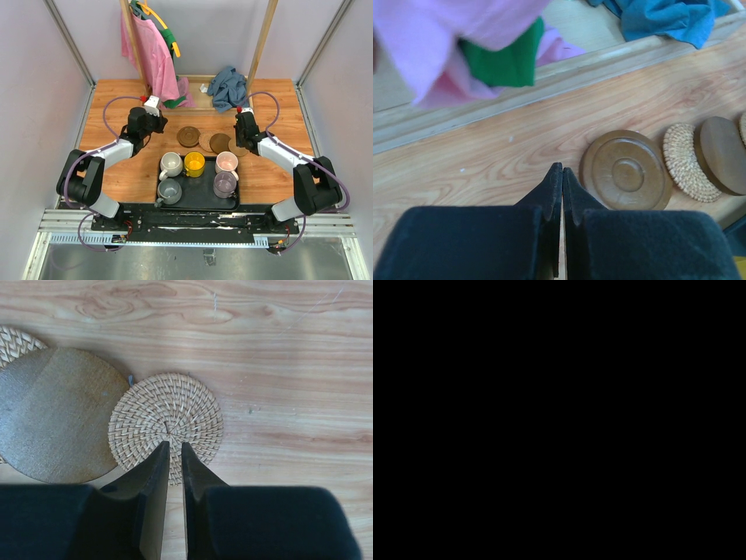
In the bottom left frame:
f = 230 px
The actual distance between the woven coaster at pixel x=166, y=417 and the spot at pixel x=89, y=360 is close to 7.5 cm.
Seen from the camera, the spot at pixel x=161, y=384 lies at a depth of 18.3 cm.
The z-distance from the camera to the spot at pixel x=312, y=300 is 19.9 cm.
